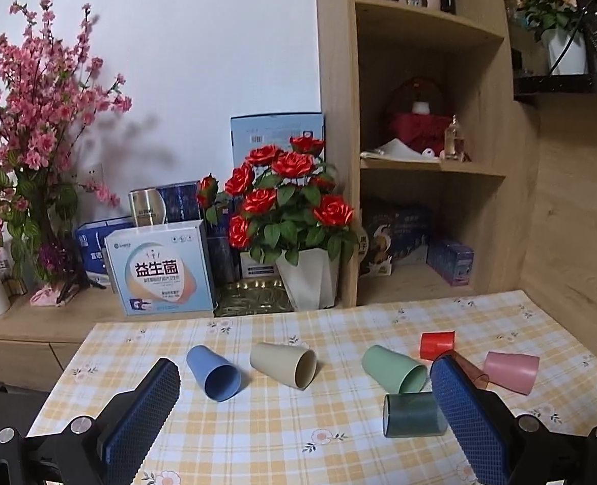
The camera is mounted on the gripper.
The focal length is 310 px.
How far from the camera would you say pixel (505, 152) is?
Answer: 65.4 cm
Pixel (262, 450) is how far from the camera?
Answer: 37.3 cm
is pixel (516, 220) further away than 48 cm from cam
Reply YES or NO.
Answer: YES
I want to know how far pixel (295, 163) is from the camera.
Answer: 56.7 cm
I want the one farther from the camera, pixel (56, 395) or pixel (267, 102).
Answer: Pixel (267, 102)
